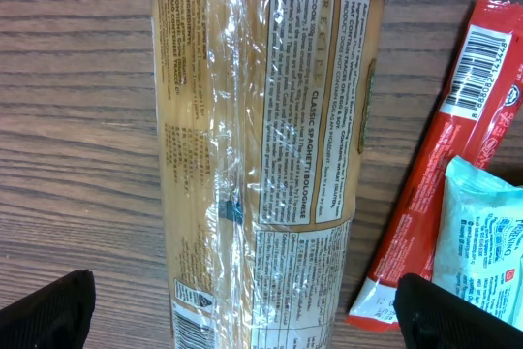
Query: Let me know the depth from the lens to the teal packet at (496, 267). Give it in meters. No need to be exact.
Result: Its depth is about 0.12 meters.
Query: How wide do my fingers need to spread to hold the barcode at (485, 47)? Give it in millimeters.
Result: Probably around 15 millimeters.
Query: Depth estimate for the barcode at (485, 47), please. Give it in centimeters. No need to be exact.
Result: Close to 11 centimeters.
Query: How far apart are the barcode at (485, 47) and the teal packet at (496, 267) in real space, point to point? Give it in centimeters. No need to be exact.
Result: Somewhere around 8 centimeters.
